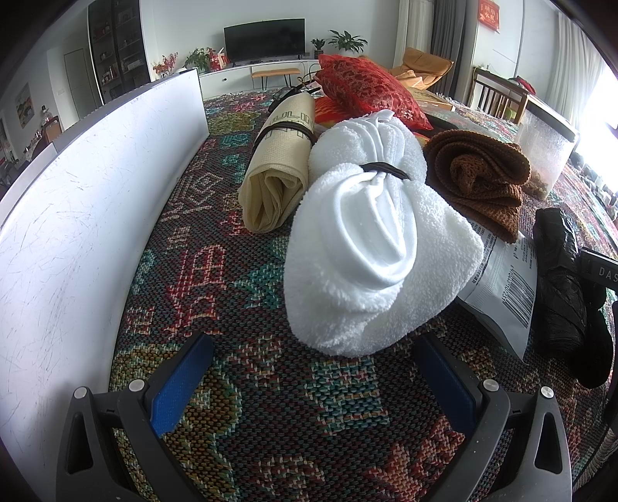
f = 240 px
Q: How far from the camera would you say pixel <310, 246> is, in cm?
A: Close to 6.3 cm.
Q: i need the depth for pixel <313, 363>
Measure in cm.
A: About 10.4 cm from the camera.
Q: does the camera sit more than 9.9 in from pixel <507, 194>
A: nope
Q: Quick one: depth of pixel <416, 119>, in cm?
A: It's about 15.5 cm away.
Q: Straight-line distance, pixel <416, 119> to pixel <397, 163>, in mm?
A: Around 100 mm.
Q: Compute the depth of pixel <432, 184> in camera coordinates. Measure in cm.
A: I'd estimate 14.3 cm.
